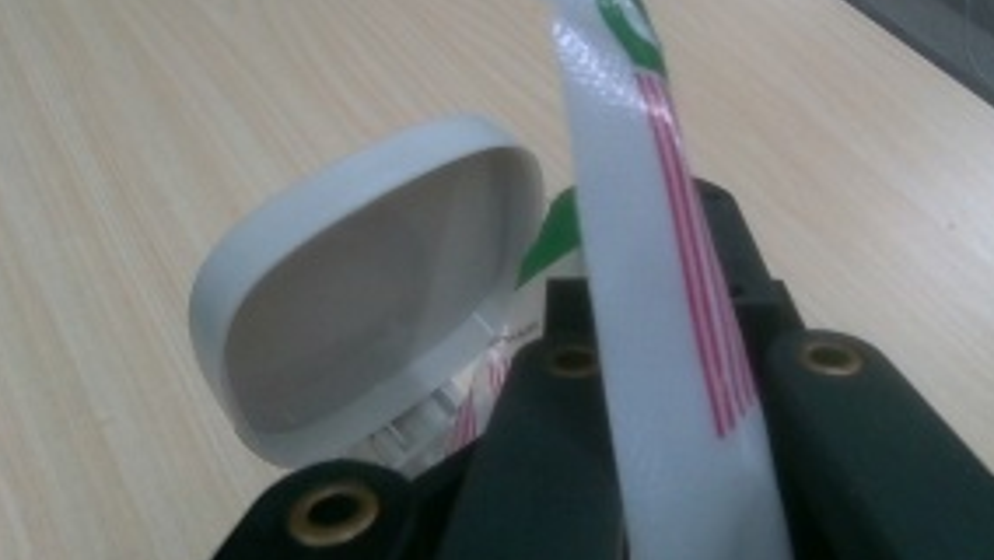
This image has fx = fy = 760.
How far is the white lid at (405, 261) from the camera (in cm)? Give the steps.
Physical size ≈ 7.1 cm
Opposite edges: (216, 384), (536, 177)
Size in pixels = √((536 − 216)² + (384 − 177)²) = 381 px
Distance from the camera = focal length × physical size / size in pixels = 760 × 7.1 / 381 = 14.2 cm
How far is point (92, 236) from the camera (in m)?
0.314
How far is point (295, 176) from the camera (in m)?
0.350
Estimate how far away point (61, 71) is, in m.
0.368
